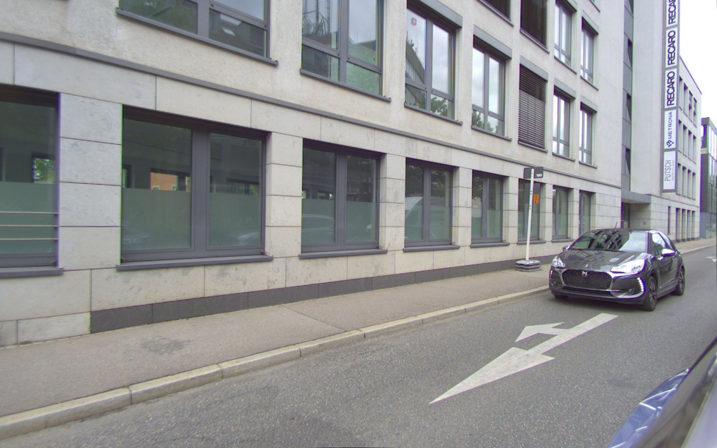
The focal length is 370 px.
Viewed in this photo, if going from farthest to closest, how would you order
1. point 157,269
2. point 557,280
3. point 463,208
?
point 463,208 > point 557,280 > point 157,269

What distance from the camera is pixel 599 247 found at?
7.46m

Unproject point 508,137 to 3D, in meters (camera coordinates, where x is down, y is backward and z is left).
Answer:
(-2.38, -11.22, -4.68)

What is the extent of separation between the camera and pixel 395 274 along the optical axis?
796cm

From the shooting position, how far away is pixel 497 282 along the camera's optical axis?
8.77 m

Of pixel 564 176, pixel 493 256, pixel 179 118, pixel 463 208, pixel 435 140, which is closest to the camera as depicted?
pixel 179 118

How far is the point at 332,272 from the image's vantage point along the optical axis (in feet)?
22.6

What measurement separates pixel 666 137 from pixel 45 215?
33.1m

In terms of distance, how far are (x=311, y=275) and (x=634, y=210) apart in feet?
86.0

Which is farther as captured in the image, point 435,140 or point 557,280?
point 435,140

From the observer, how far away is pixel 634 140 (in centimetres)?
2447

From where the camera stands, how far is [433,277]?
29.0ft

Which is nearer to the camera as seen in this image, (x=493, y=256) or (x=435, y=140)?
(x=435, y=140)

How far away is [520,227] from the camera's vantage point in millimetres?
12302

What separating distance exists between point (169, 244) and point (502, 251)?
29.8 ft

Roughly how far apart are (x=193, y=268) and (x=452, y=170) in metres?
6.87

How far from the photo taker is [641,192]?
2137 centimetres

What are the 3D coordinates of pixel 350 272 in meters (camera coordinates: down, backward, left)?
(0.99, -7.17, 0.07)

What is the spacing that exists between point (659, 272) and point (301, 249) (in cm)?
660

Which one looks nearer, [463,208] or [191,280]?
[191,280]

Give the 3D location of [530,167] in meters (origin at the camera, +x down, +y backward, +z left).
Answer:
(-1.55, -11.36, -5.42)

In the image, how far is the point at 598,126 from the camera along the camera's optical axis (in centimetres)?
1664

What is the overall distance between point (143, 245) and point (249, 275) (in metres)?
1.53
